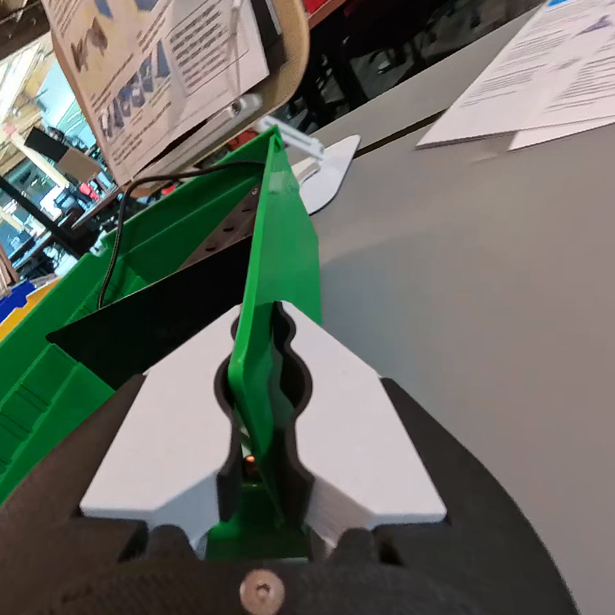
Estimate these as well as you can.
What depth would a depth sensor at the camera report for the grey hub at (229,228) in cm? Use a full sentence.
The image puts the grey hub at (229,228) at a depth of 27.8 cm.

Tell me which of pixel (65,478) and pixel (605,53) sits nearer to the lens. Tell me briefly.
Depth-wise, of pixel (65,478) and pixel (605,53), the nearer is pixel (65,478).

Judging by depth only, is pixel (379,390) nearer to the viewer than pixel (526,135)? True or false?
true

